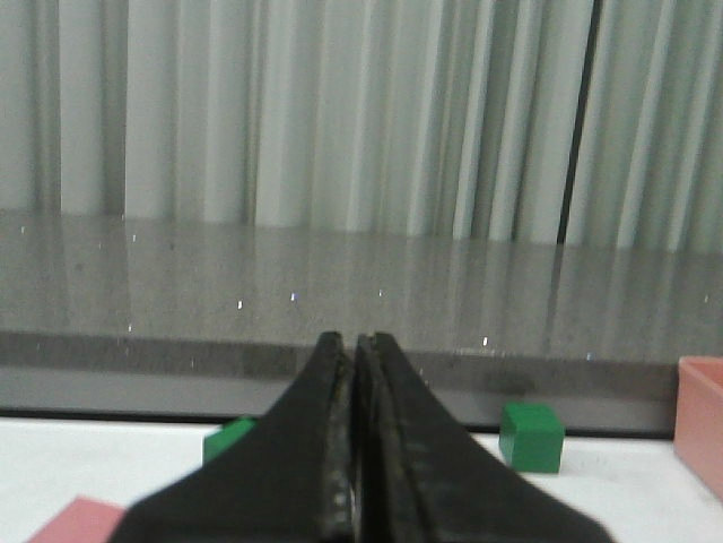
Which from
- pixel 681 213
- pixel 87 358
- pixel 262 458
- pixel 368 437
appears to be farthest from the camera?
pixel 681 213

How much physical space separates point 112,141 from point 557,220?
972 millimetres

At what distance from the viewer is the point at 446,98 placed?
117.7 centimetres

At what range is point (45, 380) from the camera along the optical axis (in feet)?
1.923

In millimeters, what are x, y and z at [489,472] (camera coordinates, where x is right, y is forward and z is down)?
(16, 70, 28)

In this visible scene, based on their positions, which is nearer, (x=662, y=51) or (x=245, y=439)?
(x=245, y=439)

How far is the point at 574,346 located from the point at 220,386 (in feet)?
1.298

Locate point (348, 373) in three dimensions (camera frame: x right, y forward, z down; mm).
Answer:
(-3, 113, 26)

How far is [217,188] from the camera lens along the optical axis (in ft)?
3.890

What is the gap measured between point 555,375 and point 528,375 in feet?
0.096

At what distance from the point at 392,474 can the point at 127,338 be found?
564 millimetres

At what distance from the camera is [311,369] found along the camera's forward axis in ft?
0.344

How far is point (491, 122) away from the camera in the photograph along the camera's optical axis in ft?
3.936

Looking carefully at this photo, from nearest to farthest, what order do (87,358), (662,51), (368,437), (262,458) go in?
(262,458) → (368,437) → (87,358) → (662,51)

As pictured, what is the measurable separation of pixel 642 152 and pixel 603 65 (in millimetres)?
202

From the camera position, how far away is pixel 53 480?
1.618 ft

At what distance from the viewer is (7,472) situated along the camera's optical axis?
1.633ft

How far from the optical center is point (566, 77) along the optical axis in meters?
1.157

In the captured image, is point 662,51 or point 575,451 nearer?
point 575,451

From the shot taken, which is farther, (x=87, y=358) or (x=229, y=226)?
(x=229, y=226)

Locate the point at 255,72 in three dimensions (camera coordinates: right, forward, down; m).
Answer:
(-0.223, 1.162, -0.361)

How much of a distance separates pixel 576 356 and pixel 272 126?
0.785m

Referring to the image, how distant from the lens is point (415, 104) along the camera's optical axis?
1161mm
